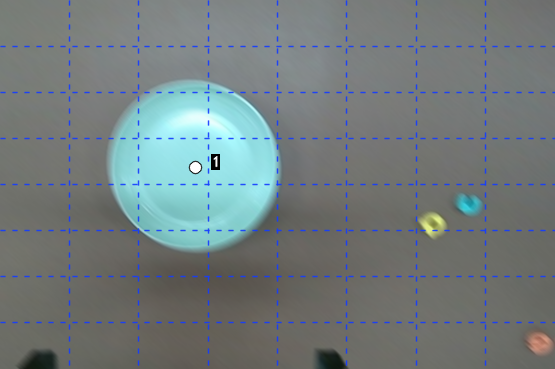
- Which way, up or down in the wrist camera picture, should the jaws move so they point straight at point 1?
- Up.
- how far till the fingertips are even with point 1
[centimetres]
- 37.5 cm.
